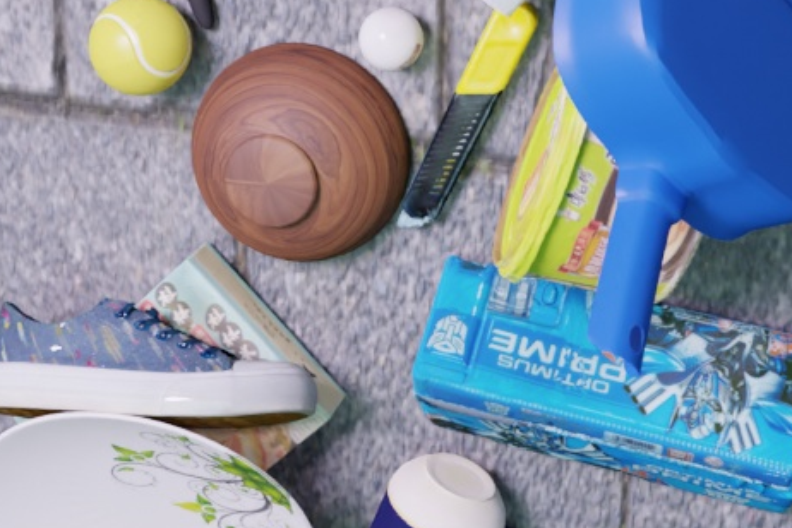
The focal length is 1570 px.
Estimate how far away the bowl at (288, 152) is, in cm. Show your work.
Edge pixels: (191, 152), (412, 152)
True size ≈ 14.1 cm
Apparent size = 412 − 191 = 221 px
Depth = focal length × true size ÷ apparent size = 1570 × 14.1 ÷ 221 = 100.2 cm
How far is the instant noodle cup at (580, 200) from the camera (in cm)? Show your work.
Edge pixels: (563, 84), (496, 267)
True size ≈ 11.3 cm
Apparent size = √((563 − 496)² + (267 − 84)²) = 195 px
Depth = focal length × true size ÷ apparent size = 1570 × 11.3 ÷ 195 = 91.0 cm
